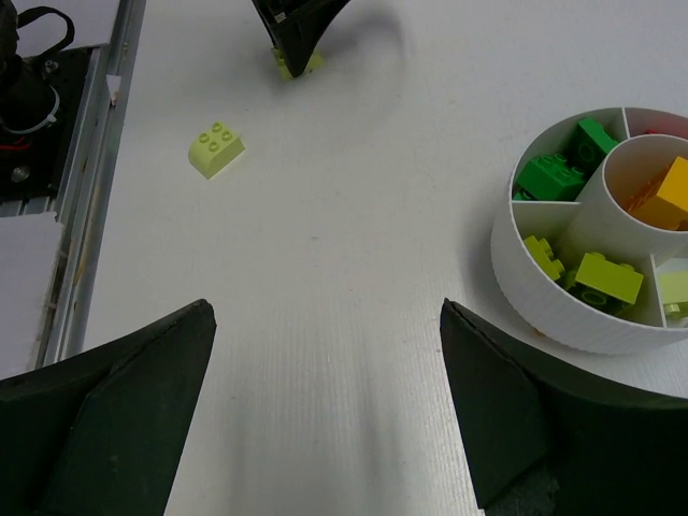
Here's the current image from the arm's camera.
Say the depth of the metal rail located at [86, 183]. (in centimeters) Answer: roughly 42.8 cm
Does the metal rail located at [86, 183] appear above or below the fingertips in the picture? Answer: above
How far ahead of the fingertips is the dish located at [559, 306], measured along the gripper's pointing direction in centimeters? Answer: roughly 5.2 cm
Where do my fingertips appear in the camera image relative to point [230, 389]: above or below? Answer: above
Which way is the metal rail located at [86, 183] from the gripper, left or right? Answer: left
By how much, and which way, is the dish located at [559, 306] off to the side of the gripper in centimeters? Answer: right by 13.0 cm
